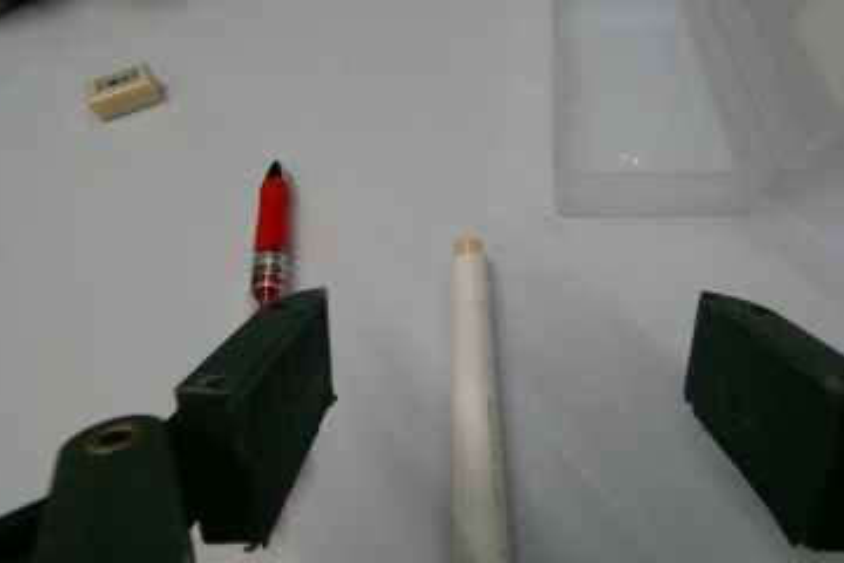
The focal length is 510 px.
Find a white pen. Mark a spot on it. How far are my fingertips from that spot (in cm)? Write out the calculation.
Where the fingertips would meet: pixel (499, 311), depth: about 11.2 cm
White pen: pixel (479, 388), depth: about 14.3 cm
Forward = object depth - fingertip depth = 14.3 - 11.2 = 3.1 cm
Right of the fingertips: about -0.3 cm
Down from the fingertips: about 2.3 cm
Total distance = sqrt(forward^2 + right^2 + down^2) = sqrt(3.1^2 + (-0.3)^2 + 2.3^2) = 3.9 cm
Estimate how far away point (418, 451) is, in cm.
14.2
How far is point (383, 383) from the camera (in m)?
0.16
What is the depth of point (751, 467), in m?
0.08
